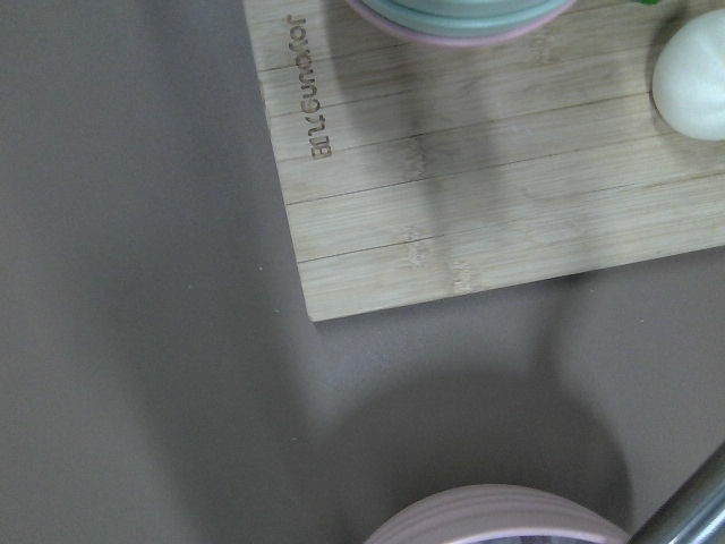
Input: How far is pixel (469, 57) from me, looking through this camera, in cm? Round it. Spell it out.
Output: Twenty-seven centimetres.
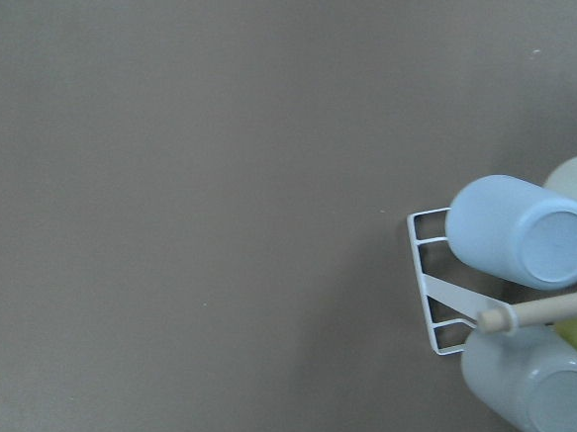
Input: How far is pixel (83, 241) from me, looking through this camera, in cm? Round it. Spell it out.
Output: Thirty-six centimetres.
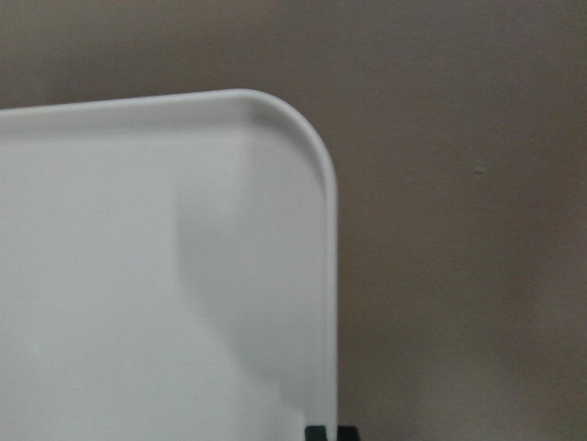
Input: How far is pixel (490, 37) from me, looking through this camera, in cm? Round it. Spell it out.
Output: Twenty-one centimetres.
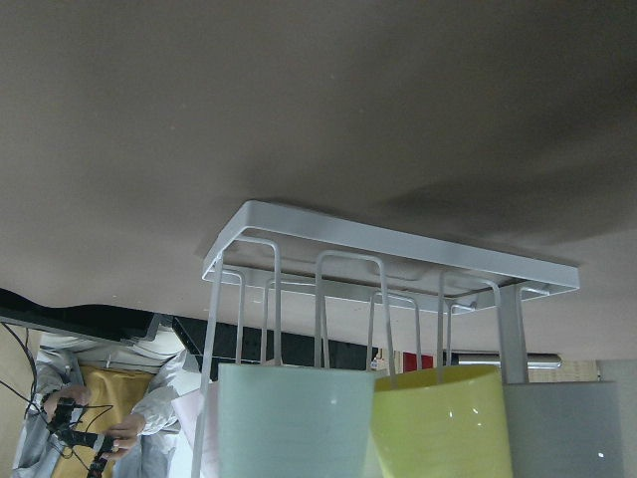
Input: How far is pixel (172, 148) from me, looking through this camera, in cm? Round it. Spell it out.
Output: Eighteen centimetres.
